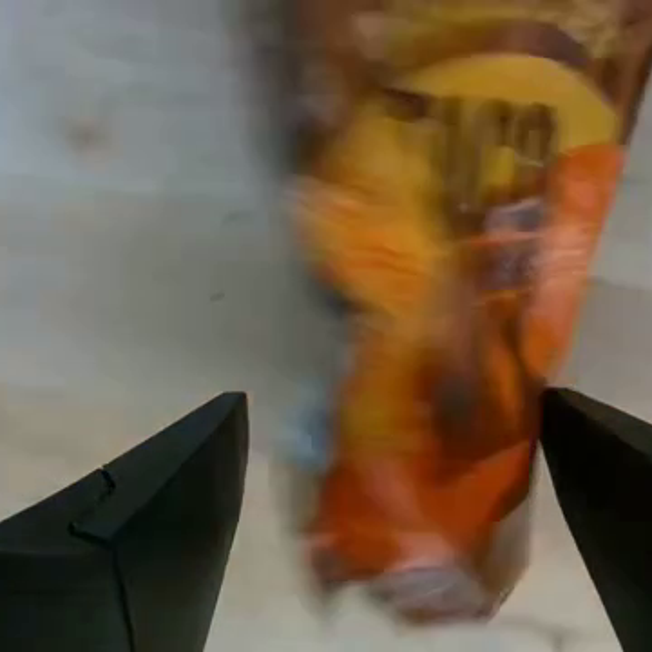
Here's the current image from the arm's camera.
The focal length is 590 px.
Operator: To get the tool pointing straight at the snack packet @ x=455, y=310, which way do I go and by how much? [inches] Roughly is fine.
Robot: right by 0 and up by 1
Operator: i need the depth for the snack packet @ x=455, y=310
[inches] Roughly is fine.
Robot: 4
